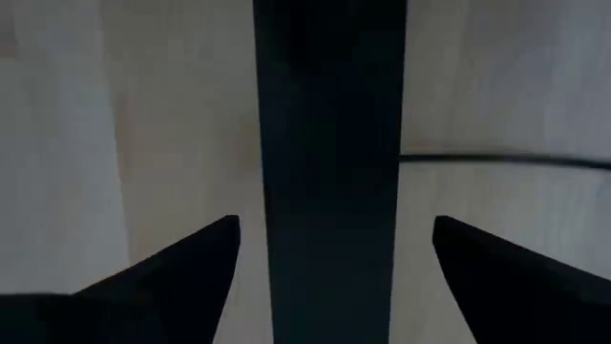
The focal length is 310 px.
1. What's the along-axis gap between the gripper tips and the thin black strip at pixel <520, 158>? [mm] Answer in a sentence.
In the gripper's forward direction, the gap from the tips to the thin black strip at pixel <520, 158> measures 67 mm.
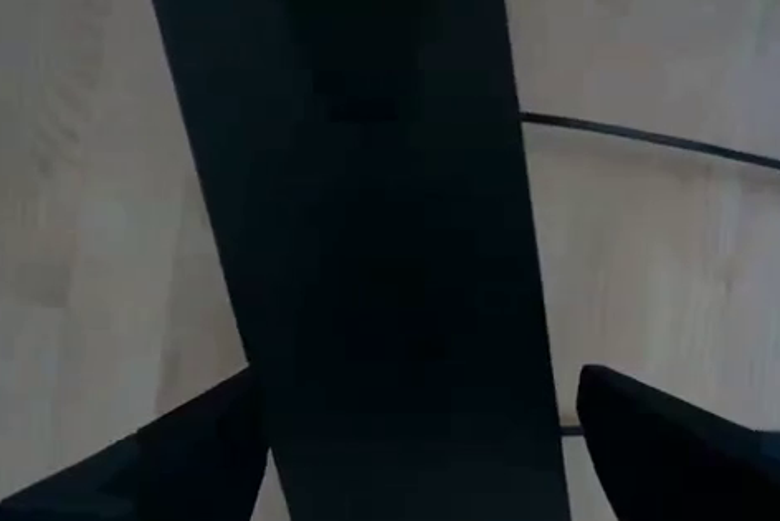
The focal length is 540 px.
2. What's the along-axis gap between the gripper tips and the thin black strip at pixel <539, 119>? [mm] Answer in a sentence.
In the gripper's forward direction, the gap from the tips to the thin black strip at pixel <539, 119> measures 177 mm.
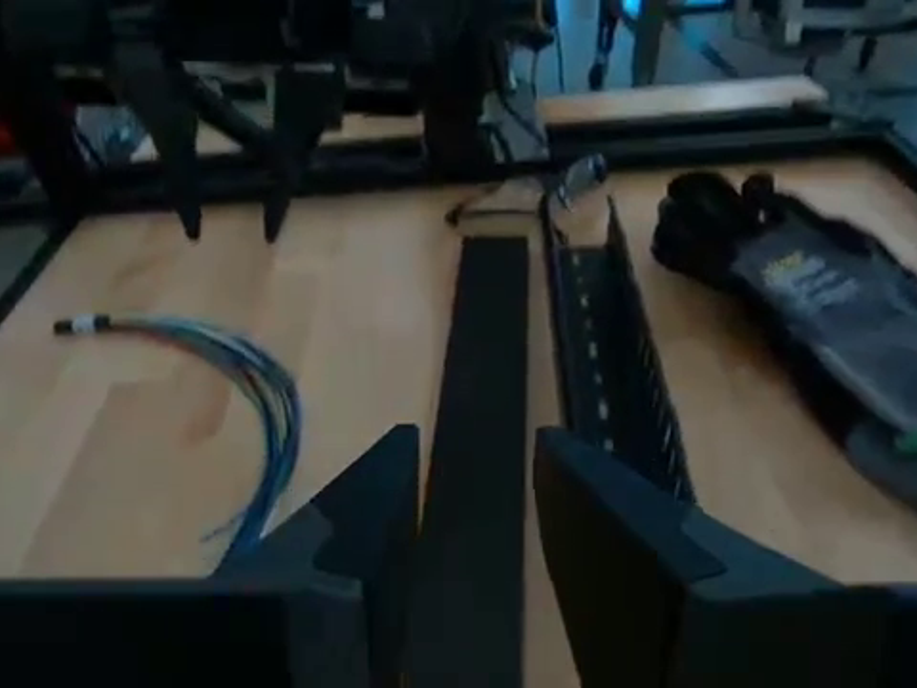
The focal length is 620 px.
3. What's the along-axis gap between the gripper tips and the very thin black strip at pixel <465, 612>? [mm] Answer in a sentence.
In the gripper's forward direction, the gap from the tips to the very thin black strip at pixel <465, 612> measures 122 mm.
